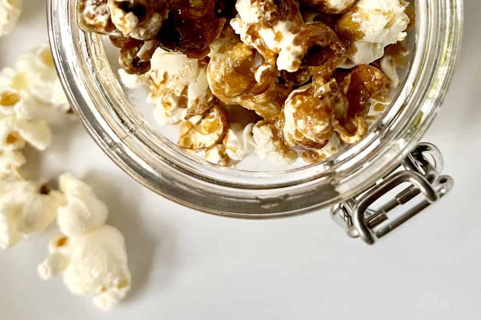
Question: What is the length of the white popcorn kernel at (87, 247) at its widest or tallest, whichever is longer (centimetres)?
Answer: 3.3 cm

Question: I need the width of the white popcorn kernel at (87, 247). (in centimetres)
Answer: 2.1 cm

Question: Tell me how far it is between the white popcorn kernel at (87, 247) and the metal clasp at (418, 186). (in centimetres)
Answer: 7.8 cm

